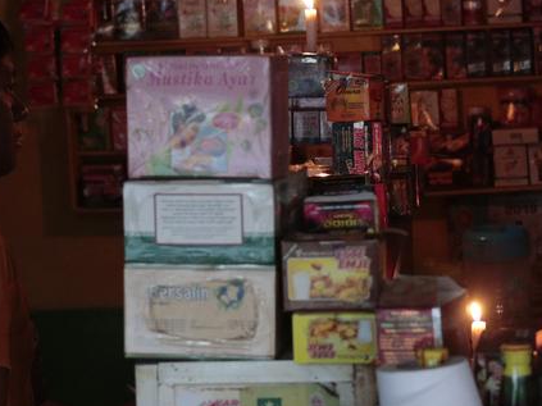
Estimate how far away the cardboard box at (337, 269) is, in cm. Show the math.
Endpoints: (282, 273), (381, 273)
Actual span ≈ 12.9 cm
Apparent span = 381 − 282 = 99 px
Focal length ≈ 1280 px
Distance from the camera = focal length × actual span / apparent span = 1280 × 12.9 / 99 = 166.8 cm
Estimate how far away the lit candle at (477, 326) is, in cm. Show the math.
Endpoints: (473, 299), (476, 352)
Actual span ≈ 9.2 cm
Apparent span = √((476 − 473)² + (352 − 299)²) = 53 px
Distance from the camera = focal length × actual span / apparent span = 1280 × 9.2 / 53 = 222.2 cm
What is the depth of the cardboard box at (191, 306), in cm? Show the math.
Endpoints: (123, 311), (278, 311)
Actual span ≈ 20.3 cm
Apparent span = 278 − 123 = 155 px
Distance from the camera = focal length × actual span / apparent span = 1280 × 20.3 / 155 = 167.6 cm
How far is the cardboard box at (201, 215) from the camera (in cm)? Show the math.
Endpoints: (122, 224), (293, 220)
Actual span ≈ 22.6 cm
Apparent span = √((293 − 122)² + (224 − 220)²) = 171 px
Distance from the camera = focal length × actual span / apparent span = 1280 × 22.6 / 171 = 169.2 cm
